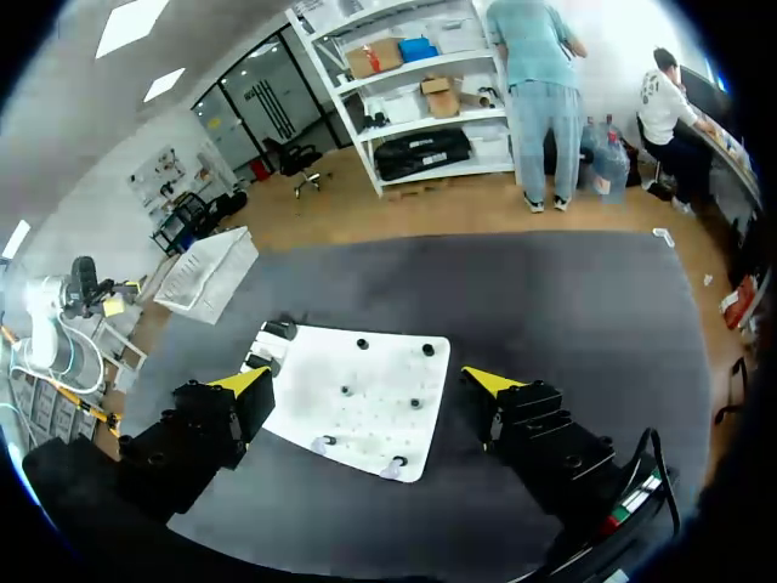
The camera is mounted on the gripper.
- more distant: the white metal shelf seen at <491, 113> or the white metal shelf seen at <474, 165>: The white metal shelf seen at <474, 165>.
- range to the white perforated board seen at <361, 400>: 0.26 m.
